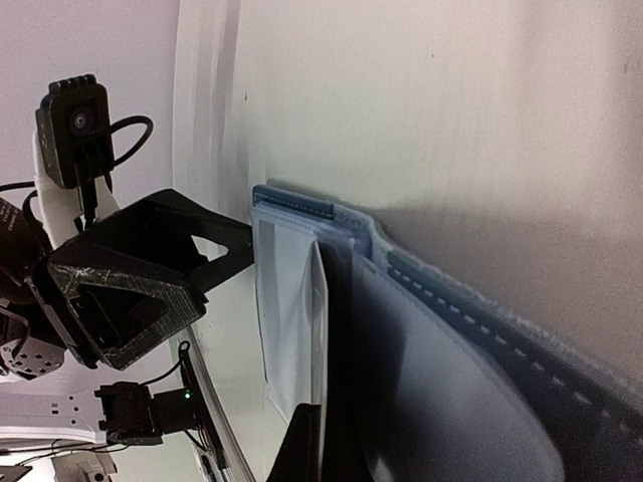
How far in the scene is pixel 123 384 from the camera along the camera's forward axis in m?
0.406

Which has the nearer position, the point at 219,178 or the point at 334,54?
the point at 334,54

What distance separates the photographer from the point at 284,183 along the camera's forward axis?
128 mm

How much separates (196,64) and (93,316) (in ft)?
0.763

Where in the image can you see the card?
(346,383)

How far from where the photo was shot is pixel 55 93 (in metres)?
0.120

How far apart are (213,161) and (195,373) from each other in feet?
1.207

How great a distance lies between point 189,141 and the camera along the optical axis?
315mm

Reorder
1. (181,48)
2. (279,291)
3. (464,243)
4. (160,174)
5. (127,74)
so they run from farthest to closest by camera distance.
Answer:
(160,174) → (127,74) → (181,48) → (279,291) → (464,243)

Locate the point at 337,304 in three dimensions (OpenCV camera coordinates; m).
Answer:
(0.006, 0.017, 0.093)

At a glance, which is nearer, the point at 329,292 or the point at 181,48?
the point at 329,292

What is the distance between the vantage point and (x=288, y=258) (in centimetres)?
11.5

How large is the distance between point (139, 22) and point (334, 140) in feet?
1.553

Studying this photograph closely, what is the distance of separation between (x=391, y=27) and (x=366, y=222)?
4.7 cm

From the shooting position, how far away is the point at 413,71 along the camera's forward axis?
0.064 metres

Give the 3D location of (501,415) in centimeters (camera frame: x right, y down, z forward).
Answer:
(3.4, 3.2, 5.1)

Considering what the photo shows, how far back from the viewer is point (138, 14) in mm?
373

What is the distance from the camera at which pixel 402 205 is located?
0.074 metres
